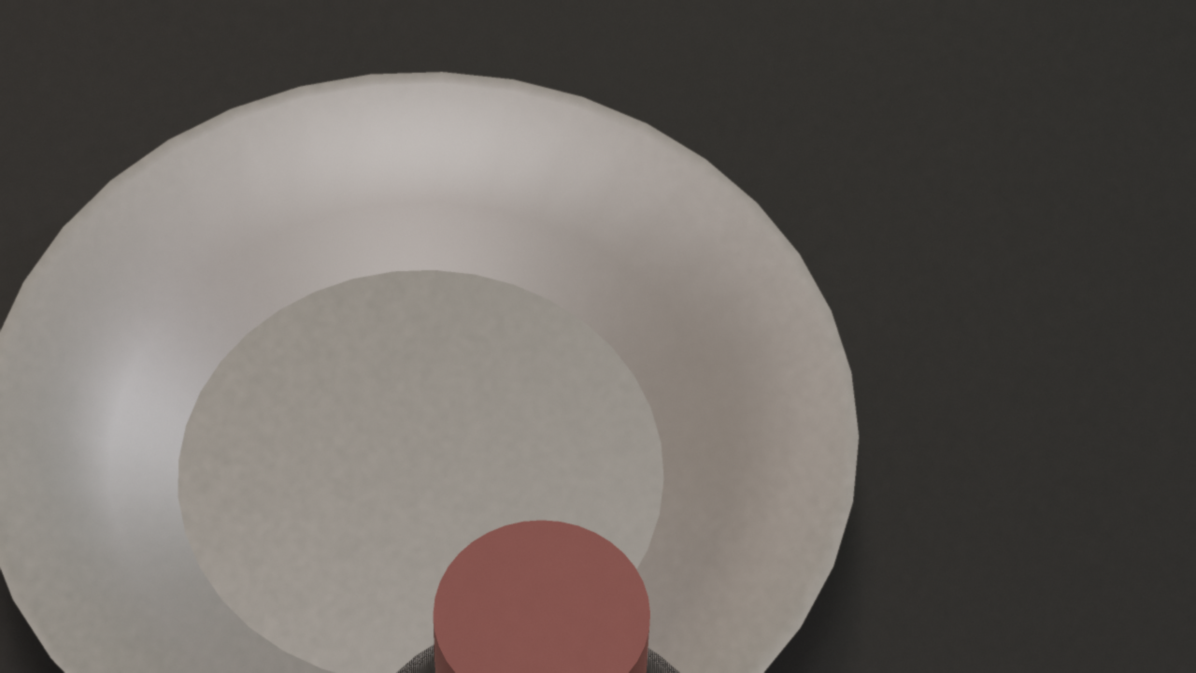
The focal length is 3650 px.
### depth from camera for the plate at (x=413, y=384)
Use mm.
725

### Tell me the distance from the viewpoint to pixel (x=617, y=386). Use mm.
726

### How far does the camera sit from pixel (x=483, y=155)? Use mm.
743

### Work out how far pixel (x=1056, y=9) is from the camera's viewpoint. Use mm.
787

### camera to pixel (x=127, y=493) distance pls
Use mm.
705

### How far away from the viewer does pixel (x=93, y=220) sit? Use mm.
724

